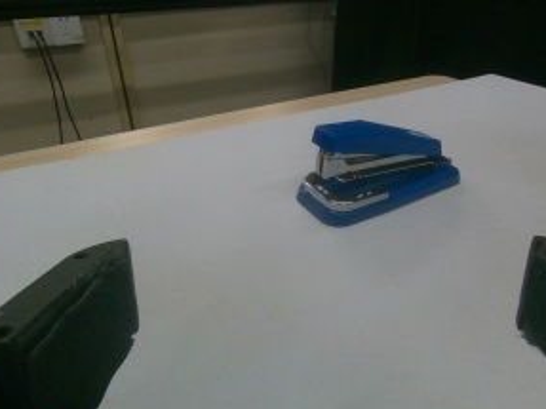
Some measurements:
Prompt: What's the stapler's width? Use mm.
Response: 68 millimetres

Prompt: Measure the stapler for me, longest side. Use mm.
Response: 114 millimetres

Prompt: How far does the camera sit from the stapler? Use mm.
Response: 304 millimetres

